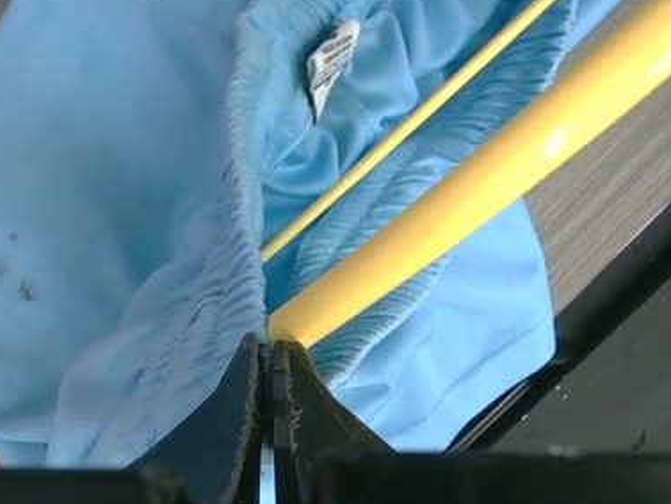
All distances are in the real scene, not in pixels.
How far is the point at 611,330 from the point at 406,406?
114 millimetres

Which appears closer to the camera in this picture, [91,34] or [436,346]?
[91,34]

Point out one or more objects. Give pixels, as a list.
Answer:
- hanger [575, 100]

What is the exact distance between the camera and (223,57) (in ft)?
0.86

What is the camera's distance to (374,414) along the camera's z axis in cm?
33.3

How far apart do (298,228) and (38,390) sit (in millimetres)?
120

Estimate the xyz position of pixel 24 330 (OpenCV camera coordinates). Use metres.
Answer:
(-0.120, 0.030, 0.261)

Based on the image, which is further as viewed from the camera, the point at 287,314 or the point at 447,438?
the point at 447,438

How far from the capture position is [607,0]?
0.30 meters

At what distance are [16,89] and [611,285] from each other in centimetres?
29.4

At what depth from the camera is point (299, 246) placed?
10.98 inches

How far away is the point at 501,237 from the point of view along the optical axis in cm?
32.5

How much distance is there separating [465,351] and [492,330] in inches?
0.64

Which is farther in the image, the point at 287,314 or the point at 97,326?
the point at 97,326

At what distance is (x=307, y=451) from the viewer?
3.32 inches

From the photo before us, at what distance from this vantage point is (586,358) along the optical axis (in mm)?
361

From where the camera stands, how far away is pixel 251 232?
0.17m

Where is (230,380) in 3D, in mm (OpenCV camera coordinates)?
(-17, 21, 113)
